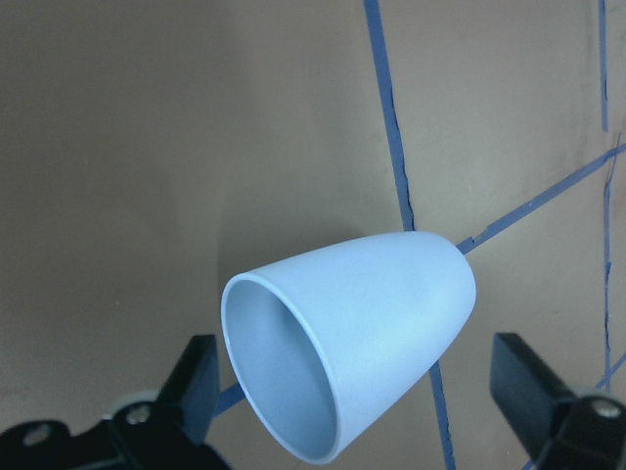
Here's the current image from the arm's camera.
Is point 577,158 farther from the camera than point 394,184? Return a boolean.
True
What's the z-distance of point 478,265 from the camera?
319 mm.
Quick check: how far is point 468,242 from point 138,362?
215 mm.
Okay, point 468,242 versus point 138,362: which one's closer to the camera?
Point 138,362.
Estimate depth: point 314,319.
157 mm.
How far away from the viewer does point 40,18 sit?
155 mm.
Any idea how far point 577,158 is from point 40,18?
375 mm.
